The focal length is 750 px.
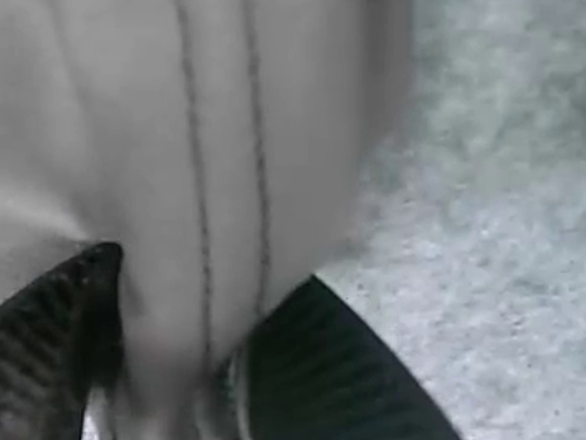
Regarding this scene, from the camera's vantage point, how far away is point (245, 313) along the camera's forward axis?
0.394 feet

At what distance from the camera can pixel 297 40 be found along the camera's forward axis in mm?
94

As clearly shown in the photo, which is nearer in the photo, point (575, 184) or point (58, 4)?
point (58, 4)

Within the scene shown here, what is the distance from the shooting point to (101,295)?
0.11m

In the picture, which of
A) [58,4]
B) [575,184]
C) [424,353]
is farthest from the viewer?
[424,353]

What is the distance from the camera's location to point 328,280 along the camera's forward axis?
127 mm

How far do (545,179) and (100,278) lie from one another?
2.66 inches

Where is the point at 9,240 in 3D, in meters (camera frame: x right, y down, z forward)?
(-0.046, 0.004, 0.120)

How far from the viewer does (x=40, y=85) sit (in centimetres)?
10.0

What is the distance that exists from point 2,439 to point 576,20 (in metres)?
0.09

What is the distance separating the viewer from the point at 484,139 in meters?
0.11

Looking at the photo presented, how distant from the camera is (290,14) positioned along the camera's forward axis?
92mm

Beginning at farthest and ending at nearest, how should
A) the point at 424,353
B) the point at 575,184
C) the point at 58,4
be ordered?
the point at 424,353
the point at 575,184
the point at 58,4

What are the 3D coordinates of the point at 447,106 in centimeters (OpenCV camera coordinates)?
(2.1, -1.6, 10.5)

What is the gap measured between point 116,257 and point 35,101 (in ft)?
0.10

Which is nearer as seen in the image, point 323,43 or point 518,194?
point 323,43

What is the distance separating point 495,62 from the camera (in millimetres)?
100

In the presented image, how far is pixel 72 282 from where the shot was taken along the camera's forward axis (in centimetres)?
11.1

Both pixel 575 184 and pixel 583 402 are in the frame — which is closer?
pixel 575 184

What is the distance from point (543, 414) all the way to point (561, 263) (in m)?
0.04

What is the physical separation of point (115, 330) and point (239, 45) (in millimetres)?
50

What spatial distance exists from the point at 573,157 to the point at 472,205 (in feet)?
0.05

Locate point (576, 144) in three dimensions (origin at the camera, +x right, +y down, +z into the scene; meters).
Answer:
(0.039, -0.011, 0.110)
